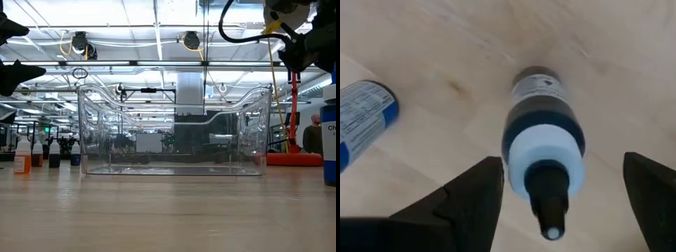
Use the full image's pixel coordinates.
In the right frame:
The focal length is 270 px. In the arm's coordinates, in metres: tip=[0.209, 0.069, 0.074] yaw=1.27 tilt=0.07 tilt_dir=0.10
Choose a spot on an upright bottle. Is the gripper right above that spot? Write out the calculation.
Upright bottle: at (541, 145)
Where the gripper would land: (564, 163)
Gap right in the picture ≈ -0.009 m
Gap up in the picture ≈ 0.016 m
Picture right, in the arm's axes = (cos(yaw), sin(yaw)) = (cos(1.27), sin(1.27)) = (0.296, 0.955)
Picture up, in the arm's axes = (-sin(yaw), cos(yaw)) = (-0.955, 0.296)
Move = gap right * picture right + gap up * picture up = -0.009 * (0.296, 0.955) + 0.016 * (-0.955, 0.296) = (-0.018, -0.004) m
New position = tip + move = (0.209, 0.069) + (-0.018, -0.004) = (0.191, 0.065) m
Length of the move = sqrt((-0.018)^2 + (-0.004)^2) = 0.018 m
Lined up (within 0.02 m)? 0.018 < 0.02, so yes
